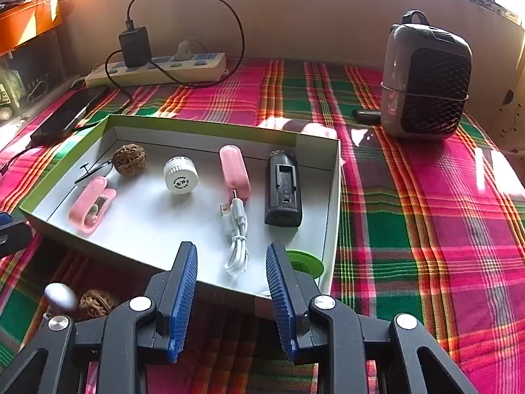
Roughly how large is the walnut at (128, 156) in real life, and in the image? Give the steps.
Actual size ≈ 3.0 cm
Edge pixels: (128, 144), (128, 176)
Apparent size = 176 − 144 = 32 px
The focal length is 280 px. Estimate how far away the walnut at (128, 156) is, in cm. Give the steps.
Depth = focal length × actual size / apparent size = 280 × 3.0 / 32 = 26.2 cm
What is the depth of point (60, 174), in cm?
22.8
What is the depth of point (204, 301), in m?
0.159
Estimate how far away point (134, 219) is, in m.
0.217
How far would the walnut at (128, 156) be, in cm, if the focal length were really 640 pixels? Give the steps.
Depth = focal length × actual size / apparent size = 640 × 3.0 / 32 = 60.0 cm
